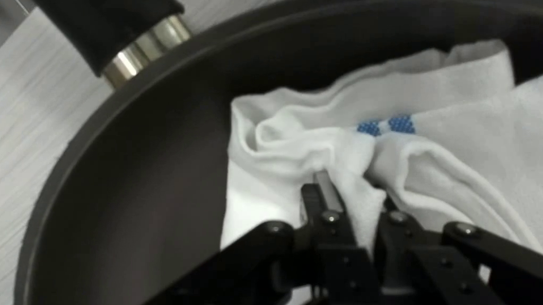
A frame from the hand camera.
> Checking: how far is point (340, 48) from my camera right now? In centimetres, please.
That's 14.9cm.
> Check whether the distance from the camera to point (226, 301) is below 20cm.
Yes.
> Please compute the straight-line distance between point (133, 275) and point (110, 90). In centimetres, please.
It's about 10.0cm.
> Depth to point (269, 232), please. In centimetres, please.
That's 11.6cm.
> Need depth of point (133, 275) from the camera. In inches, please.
Approximately 8.3in.
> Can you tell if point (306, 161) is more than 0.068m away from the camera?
Yes.
